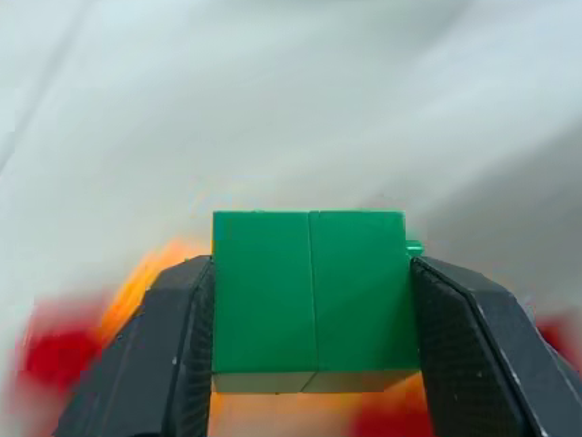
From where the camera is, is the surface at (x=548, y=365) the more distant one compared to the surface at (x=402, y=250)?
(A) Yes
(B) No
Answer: (B)
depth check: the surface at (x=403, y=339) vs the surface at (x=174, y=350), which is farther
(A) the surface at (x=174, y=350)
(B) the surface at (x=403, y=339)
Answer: (B)
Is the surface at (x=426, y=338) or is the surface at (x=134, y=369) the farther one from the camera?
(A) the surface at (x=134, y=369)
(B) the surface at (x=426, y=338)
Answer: (B)
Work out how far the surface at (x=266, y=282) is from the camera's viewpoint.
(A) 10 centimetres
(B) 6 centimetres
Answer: (A)
